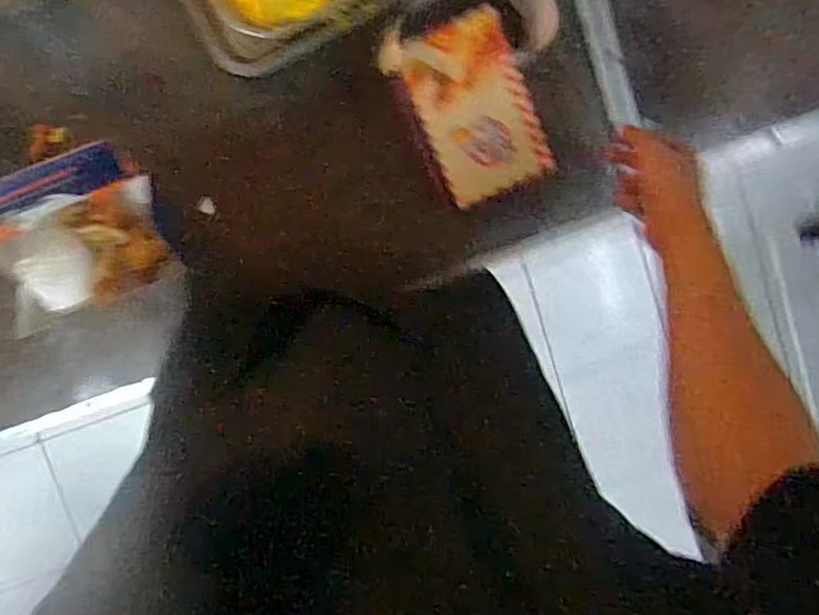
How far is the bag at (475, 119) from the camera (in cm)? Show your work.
Opposite edges: (439, 24), (510, 191)
Actual size ≈ 18.5 cm
Apparent size = sqrt((510 - 439)^2 + (191 - 24)^2) = 181 px
Focal length ≈ 660 px
Distance = focal length * actual size / apparent size = 660 * 18.5 / 181 = 67.5 cm
